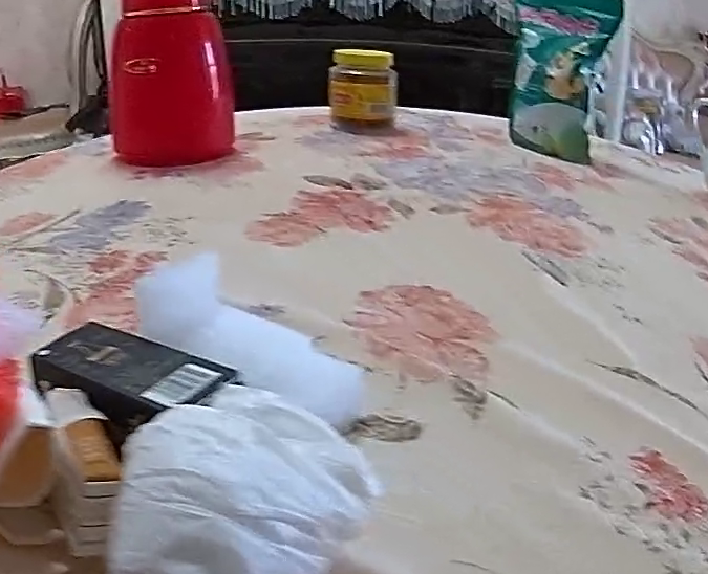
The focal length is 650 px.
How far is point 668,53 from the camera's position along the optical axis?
314.2 cm

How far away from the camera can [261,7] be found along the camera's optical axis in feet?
7.615

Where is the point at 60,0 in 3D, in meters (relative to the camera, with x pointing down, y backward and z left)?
(-1.860, -3.407, 1.617)

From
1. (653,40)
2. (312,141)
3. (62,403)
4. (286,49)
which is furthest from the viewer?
(653,40)

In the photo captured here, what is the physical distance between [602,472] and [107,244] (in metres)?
0.372

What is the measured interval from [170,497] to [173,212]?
40.9 centimetres

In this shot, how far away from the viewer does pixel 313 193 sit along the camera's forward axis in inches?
23.14

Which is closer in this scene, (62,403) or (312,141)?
(62,403)

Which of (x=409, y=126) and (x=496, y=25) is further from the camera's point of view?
(x=496, y=25)

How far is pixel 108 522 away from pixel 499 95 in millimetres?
2774

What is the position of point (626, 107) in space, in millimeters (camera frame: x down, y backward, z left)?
(-779, -2419, -1124)

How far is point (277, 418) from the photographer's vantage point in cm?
19.3

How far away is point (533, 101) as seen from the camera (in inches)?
32.73

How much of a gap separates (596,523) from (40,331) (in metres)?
0.306

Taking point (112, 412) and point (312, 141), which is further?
point (312, 141)

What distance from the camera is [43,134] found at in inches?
98.81

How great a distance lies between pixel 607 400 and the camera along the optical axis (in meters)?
0.322

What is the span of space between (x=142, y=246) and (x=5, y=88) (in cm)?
371.3

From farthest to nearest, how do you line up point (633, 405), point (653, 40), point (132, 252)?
1. point (653, 40)
2. point (132, 252)
3. point (633, 405)

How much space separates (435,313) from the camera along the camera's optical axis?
0.388 m

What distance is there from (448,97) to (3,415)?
261.3 centimetres

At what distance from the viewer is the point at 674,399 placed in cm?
33.2

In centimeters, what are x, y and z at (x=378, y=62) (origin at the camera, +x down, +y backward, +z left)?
(-29.8, -82.3, -4.3)
